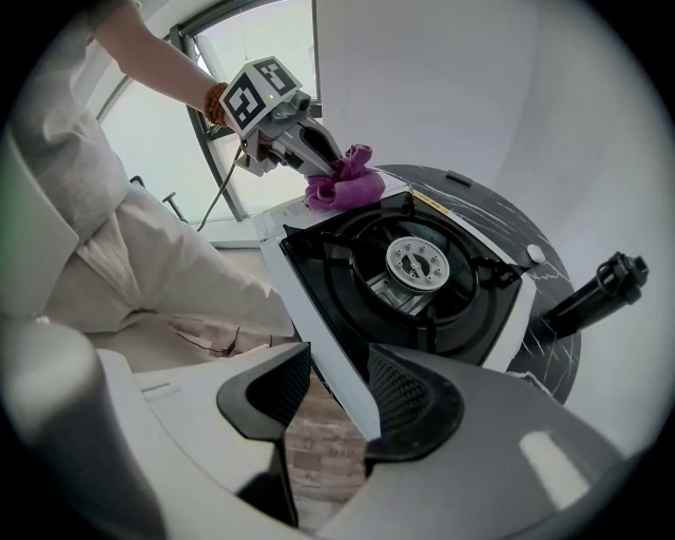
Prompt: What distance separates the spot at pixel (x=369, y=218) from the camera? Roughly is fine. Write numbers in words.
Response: Twenty centimetres.

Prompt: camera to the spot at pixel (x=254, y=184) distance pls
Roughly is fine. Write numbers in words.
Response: One hundred nineteen centimetres.

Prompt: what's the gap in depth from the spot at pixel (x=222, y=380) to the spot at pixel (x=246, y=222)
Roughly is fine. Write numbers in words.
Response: One hundred thirty-eight centimetres.

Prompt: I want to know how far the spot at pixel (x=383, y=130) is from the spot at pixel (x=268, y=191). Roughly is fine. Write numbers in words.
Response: One hundred six centimetres.

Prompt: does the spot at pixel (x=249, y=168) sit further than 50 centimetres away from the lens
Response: No.

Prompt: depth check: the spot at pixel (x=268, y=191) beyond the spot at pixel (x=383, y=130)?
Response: Yes.

